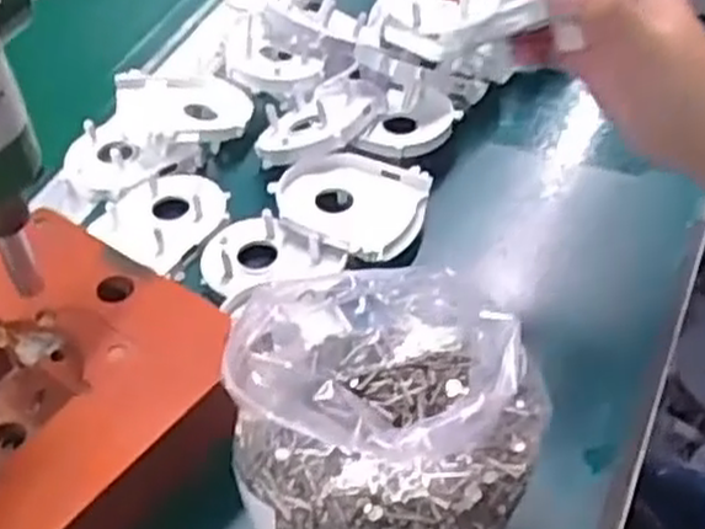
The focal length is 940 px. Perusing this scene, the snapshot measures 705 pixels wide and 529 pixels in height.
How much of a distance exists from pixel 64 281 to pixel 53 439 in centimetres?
8.7

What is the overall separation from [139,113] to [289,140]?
0.105 m

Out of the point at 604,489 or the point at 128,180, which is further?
the point at 128,180

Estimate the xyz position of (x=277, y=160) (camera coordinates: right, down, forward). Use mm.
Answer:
(-45, -61, 566)

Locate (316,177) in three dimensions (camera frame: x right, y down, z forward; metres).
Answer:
(-0.021, -0.050, 0.551)

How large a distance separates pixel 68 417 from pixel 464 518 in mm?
173

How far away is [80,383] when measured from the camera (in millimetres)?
410

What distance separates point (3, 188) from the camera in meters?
0.332

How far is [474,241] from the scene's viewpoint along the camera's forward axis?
0.566 metres

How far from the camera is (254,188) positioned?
2.025ft

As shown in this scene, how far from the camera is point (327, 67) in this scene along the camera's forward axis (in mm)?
618

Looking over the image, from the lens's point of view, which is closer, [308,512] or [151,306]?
[308,512]

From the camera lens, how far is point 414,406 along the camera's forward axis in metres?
0.362

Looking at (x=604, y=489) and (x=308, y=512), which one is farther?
(x=604, y=489)

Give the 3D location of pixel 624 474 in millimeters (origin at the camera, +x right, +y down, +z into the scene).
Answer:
(125, 97, 429)

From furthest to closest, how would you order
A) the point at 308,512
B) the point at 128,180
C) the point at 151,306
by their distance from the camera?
1. the point at 128,180
2. the point at 151,306
3. the point at 308,512

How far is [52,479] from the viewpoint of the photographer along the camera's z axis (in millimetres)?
372

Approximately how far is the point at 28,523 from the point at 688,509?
1.404ft

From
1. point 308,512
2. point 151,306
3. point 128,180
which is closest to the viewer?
point 308,512

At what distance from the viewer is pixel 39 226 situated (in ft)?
1.518

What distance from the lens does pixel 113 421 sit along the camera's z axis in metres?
0.388

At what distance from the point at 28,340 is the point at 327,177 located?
7.93 inches

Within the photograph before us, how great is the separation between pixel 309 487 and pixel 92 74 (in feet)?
3.660
